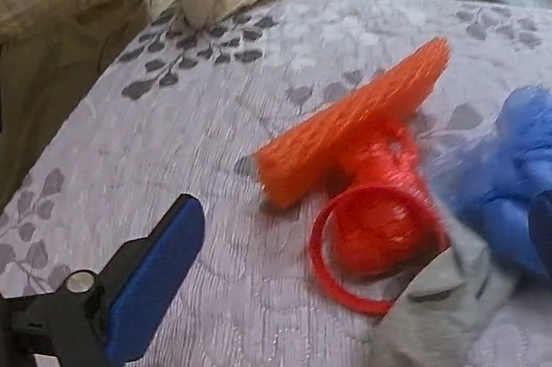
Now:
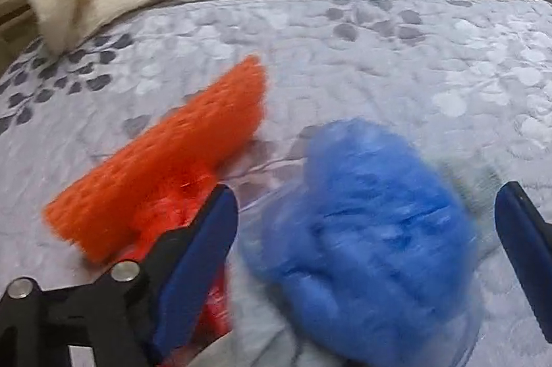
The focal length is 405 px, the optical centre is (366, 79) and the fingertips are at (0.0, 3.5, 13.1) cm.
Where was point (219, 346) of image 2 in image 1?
[444, 257]
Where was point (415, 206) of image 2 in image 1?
out of view
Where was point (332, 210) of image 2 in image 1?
[532, 146]
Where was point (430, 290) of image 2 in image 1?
out of view
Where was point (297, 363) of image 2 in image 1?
[488, 280]
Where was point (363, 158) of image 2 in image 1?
[551, 110]
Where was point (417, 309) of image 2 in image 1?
out of view
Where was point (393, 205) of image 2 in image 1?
out of view
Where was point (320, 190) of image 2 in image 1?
[512, 137]
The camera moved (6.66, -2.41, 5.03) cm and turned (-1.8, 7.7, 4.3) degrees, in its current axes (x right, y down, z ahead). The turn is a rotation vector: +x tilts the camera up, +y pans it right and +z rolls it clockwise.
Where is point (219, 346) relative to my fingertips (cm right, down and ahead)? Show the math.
Match in image 1: (444, 257)
Lens distortion: too large to triangulate
Depth ≈ 11.1 cm
Right of the camera ≈ -5.1 cm
Down from the camera ≈ 9.2 cm
Offset = (right, down, depth) - fingertips = (-5.1, 9.2, 11.1) - (0.0, 3.5, 13.1) = (-5.1, 5.7, -2.0) cm
Is that point where the fingertips would close? no
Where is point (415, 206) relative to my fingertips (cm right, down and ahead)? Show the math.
Match in image 1: out of view, so can't triangulate
Depth ≈ 13.3 cm
Right of the camera ≈ 1.7 cm
Down from the camera ≈ 4.4 cm
Offset = (right, down, depth) - fingertips = (1.7, 4.4, 13.3) - (0.0, 3.5, 13.1) = (1.7, 0.9, 0.2) cm
Is that point where the fingertips would close? yes
